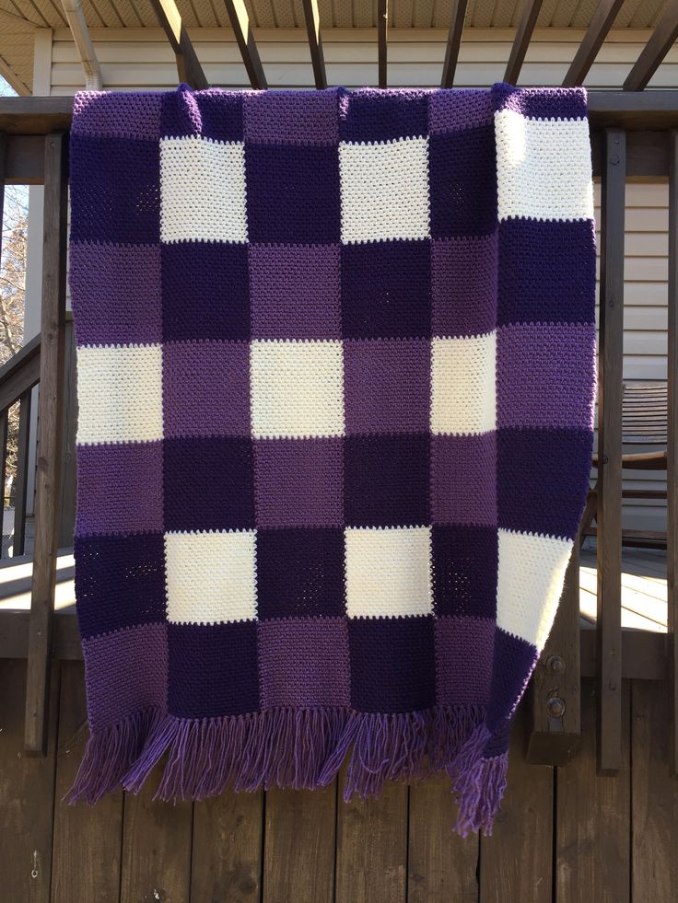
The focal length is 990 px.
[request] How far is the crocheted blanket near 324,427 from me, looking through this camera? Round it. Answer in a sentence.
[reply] The crocheted blanket near 324,427 is at a depth of 1.6 m.
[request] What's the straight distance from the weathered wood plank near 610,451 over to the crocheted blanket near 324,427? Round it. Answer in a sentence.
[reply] The weathered wood plank near 610,451 and the crocheted blanket near 324,427 sit about 0.5 m from each other.
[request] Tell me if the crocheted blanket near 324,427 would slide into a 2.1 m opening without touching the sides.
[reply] Yes
